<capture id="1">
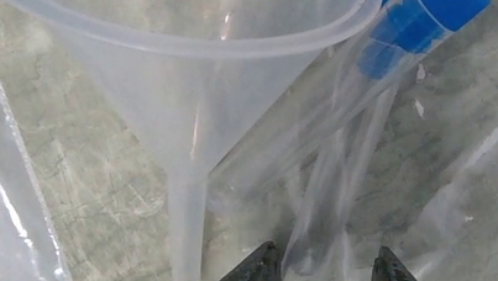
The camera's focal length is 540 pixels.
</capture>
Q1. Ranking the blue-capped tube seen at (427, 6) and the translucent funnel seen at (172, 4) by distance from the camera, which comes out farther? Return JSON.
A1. {"result": "translucent funnel"}

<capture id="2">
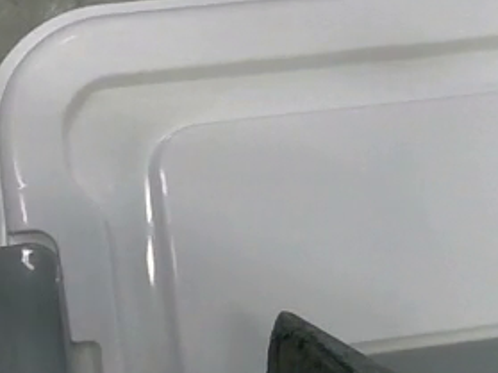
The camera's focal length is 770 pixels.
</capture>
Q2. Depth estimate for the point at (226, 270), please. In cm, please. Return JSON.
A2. {"result_cm": 18.4}

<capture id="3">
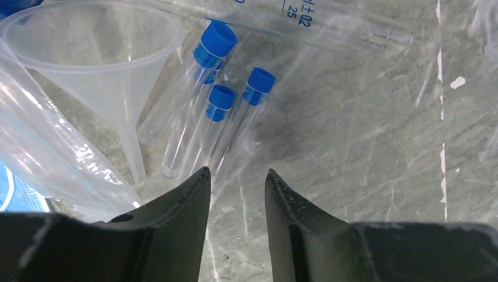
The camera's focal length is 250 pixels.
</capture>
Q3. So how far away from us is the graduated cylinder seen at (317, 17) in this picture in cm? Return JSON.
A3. {"result_cm": 12.2}

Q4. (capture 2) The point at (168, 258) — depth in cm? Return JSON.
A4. {"result_cm": 18.1}

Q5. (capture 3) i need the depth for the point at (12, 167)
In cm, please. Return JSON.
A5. {"result_cm": 16.0}

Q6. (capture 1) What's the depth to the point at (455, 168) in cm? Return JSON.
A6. {"result_cm": 13.3}

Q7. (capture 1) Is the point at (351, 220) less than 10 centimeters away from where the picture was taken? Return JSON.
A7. {"result": false}

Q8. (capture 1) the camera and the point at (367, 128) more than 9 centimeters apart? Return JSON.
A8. {"result": true}

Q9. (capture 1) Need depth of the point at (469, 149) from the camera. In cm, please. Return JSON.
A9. {"result_cm": 13.0}

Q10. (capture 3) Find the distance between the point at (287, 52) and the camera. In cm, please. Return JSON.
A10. {"result_cm": 13.0}

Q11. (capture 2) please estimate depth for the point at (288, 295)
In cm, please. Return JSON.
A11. {"result_cm": 18.7}

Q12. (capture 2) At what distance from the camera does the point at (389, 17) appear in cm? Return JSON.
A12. {"result_cm": 20.1}

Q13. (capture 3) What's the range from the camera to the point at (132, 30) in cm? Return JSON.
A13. {"result_cm": 12.5}

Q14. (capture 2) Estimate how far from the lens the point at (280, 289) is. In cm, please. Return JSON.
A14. {"result_cm": 18.6}

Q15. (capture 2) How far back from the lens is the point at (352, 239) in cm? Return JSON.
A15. {"result_cm": 19.2}

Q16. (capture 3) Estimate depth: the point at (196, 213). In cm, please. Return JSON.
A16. {"result_cm": 10.6}

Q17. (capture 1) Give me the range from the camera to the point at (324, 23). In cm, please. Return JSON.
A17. {"result_cm": 12.3}

